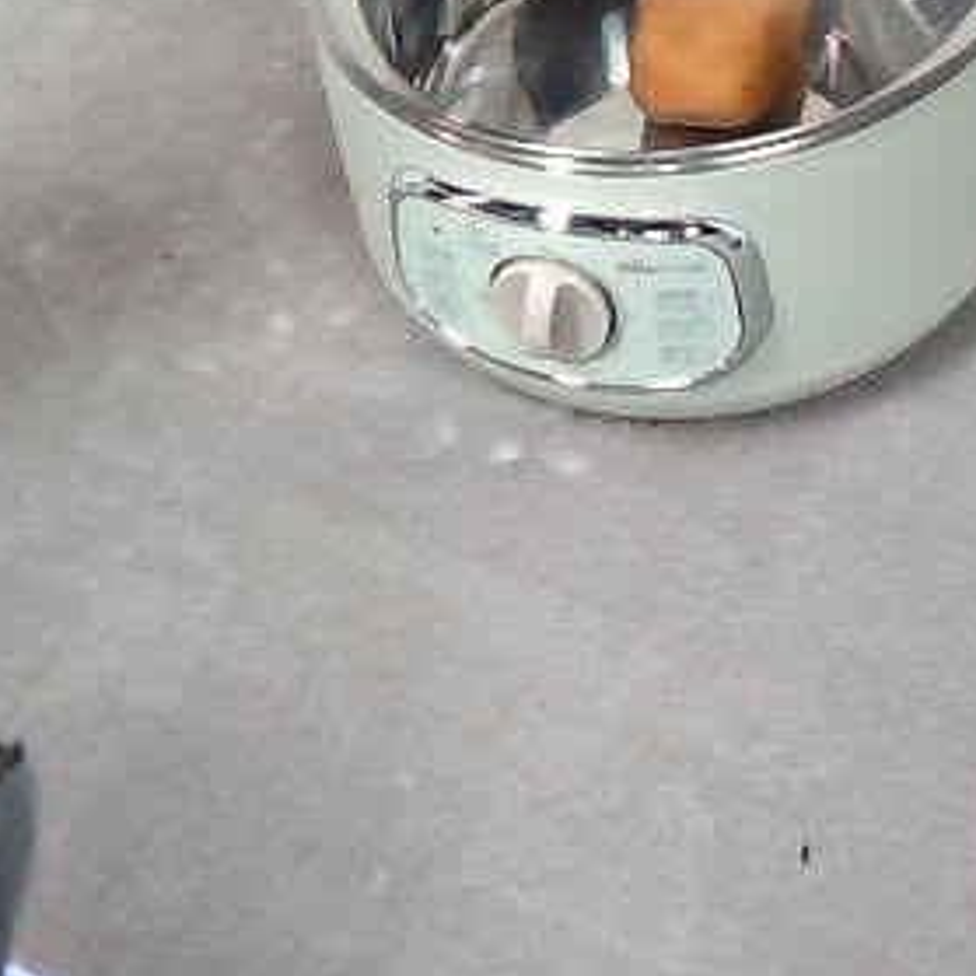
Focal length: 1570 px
Which direction, left or right, must x grow across the image so that the knob located at (561, 316) gets a larger x than the orange-brown potato located at (715, 47)?
=> left
From the camera's view, the space between the orange-brown potato located at (715, 47) and the knob located at (561, 316) lies on which side of the knob located at (561, 316), left or right?
=> right
